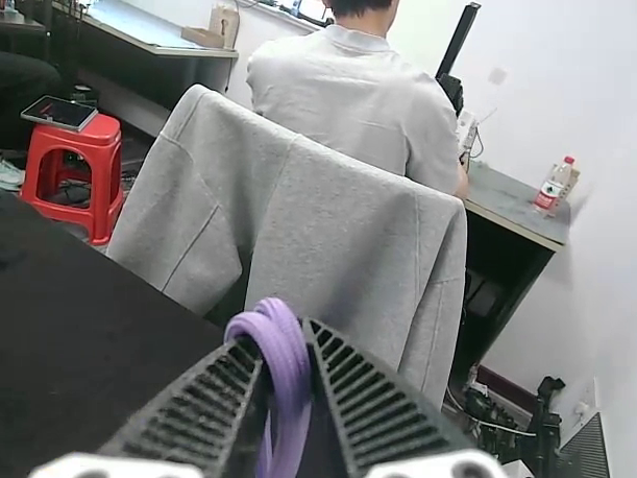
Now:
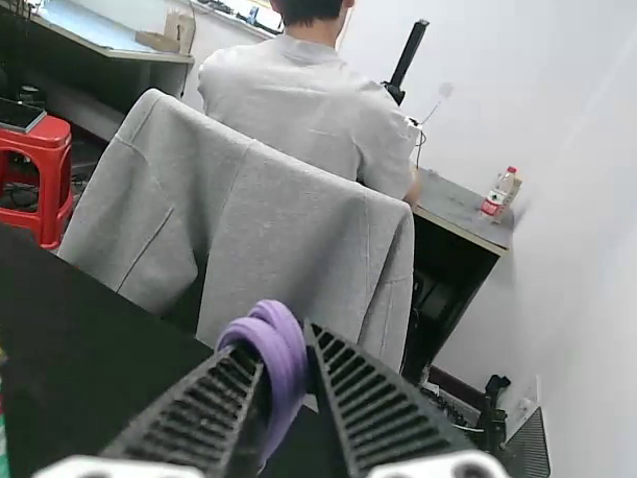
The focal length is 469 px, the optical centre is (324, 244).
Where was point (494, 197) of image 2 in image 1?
[549, 189]
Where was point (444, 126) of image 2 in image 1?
[495, 115]
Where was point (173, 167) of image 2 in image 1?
[217, 164]
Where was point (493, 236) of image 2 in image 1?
[548, 231]
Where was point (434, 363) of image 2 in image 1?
[482, 363]
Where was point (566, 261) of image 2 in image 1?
[629, 257]
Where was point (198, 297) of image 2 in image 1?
[242, 296]
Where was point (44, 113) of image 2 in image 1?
[95, 111]
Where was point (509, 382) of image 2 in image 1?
[563, 384]
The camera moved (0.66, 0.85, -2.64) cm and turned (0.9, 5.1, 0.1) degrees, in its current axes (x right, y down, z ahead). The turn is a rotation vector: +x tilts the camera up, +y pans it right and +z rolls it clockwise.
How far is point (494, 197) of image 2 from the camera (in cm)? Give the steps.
Match in image 1: (549, 189)
Lens distortion: small
Without the rotation = (549, 189) rotated by (-0.9, -5.1, -0.1) degrees = (499, 198)
Parallax in x = 499 − 494 = 5 px, too small to triangulate
Depth ≈ 171.4 cm
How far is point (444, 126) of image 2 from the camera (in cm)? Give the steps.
Match in image 1: (495, 115)
Lens distortion: small
Without the rotation = (495, 115) rotated by (-0.9, -5.1, -0.1) degrees = (448, 126)
Parallax in x = 448 − 444 = 4 px, too small to triangulate
Depth ≈ 182.0 cm
